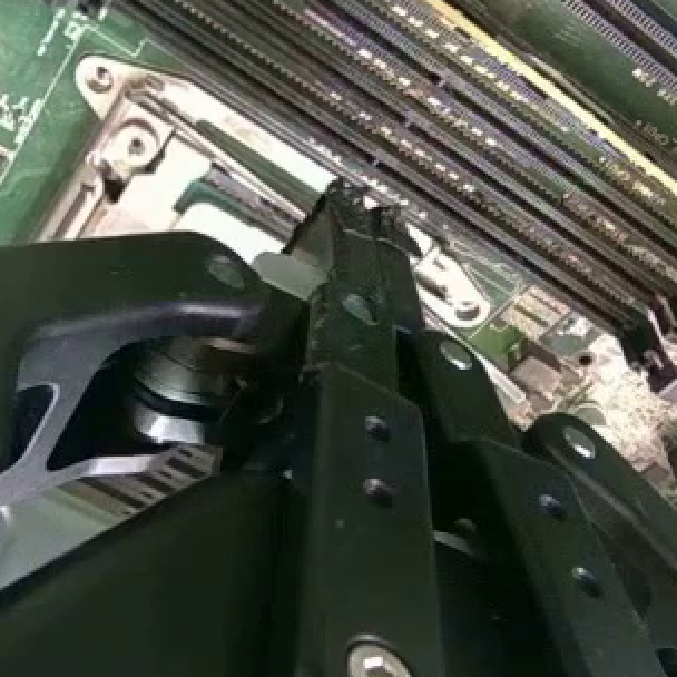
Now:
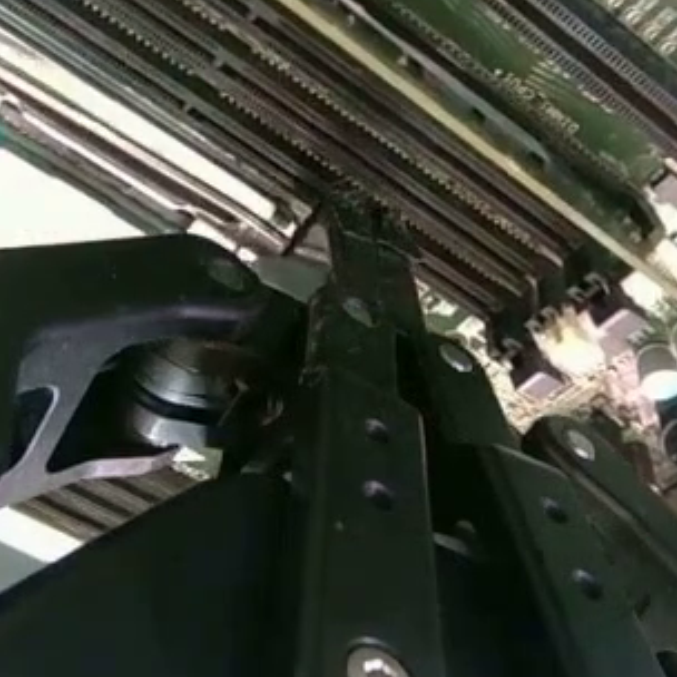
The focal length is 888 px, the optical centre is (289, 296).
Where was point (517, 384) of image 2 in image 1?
[656, 390]
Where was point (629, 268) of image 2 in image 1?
out of view
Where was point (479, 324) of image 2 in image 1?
[612, 340]
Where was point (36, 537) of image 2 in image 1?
hidden
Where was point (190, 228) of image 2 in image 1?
hidden
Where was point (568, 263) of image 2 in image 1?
out of view
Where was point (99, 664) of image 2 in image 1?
on the gripper
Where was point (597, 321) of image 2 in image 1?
out of view
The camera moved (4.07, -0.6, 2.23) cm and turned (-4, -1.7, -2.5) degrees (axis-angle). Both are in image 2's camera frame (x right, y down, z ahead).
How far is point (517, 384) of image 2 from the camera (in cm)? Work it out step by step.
Same point in image 1: (656, 390)
Lens distortion: small
Corrected for the turn = (656, 390) rotated by (4, 1.7, 2.5) degrees = (682, 345)
Disparity in x = 682 - 517 = 165 px
Pixels from centre = 682 - 289 = 393 px
Depth = (focal length · move right - pixels from centre · move ahead) / disparity = (888 · 4.07 - 393 · 2.23) / 165 = (3614.16 - 876.39) / 165 = 2737.77 / 165 = 16.6 cm
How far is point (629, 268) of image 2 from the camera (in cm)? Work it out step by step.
Same point in image 1: out of view, so can't triangulate
Depth ≈ 15.7 cm
